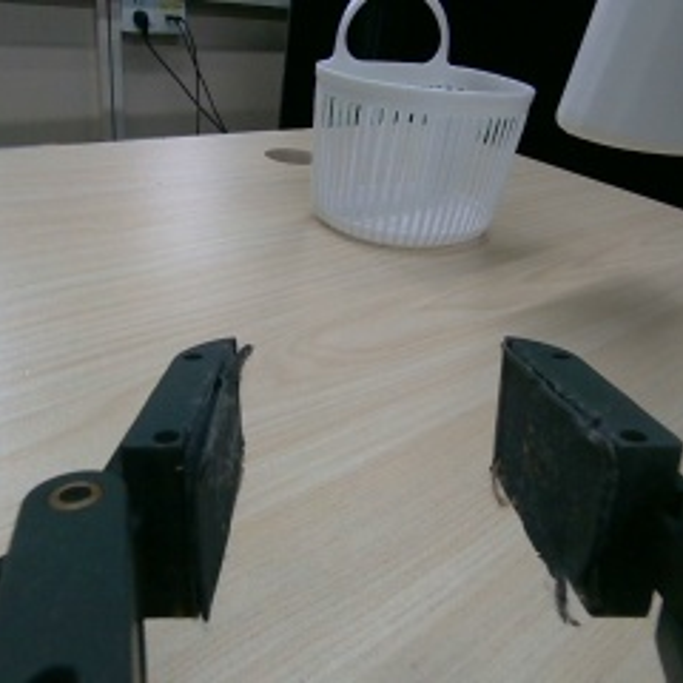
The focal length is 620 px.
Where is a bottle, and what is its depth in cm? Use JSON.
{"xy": [670, 55], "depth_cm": 26.6}
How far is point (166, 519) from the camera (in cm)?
7.2
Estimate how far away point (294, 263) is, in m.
0.352
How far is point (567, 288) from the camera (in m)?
0.365
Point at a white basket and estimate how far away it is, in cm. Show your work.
Position in the image: (416, 120)
Edges: (314, 123), (522, 123)
Size in pixels = 522 - 314 = 208 px
True size: about 12.5 cm
Depth = focal length * true size / size in pixels = 620 * 12.5 / 208 = 37.3 cm
